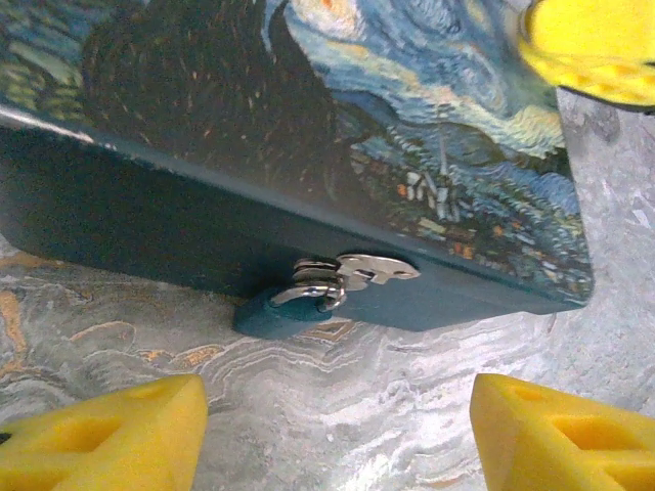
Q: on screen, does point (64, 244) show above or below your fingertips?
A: above
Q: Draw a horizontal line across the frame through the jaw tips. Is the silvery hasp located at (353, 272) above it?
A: yes
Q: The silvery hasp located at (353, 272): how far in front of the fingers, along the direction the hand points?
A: 0.8 inches
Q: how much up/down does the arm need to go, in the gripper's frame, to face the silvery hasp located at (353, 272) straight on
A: up by 0.9 inches
